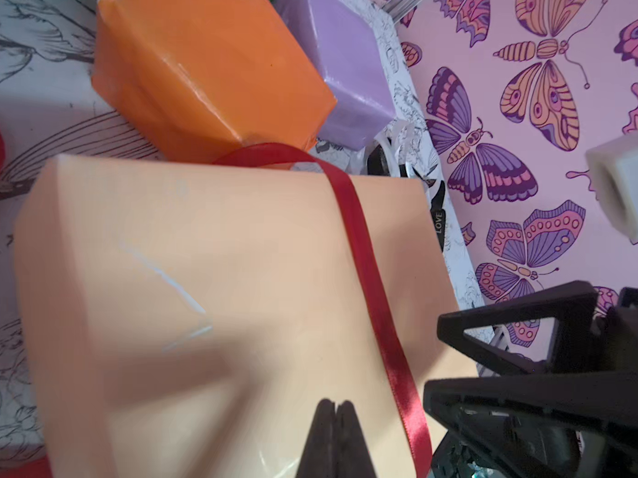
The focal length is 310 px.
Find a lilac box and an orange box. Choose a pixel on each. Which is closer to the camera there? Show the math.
Lilac box: pixel (335, 37), depth ≈ 33.2 cm
Orange box: pixel (204, 69), depth ≈ 19.8 cm
Depths: 19.8 < 33.2
Closer to the camera: orange box
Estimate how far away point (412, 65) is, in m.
0.739
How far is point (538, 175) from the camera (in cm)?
60.9
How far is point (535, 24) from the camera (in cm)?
57.8
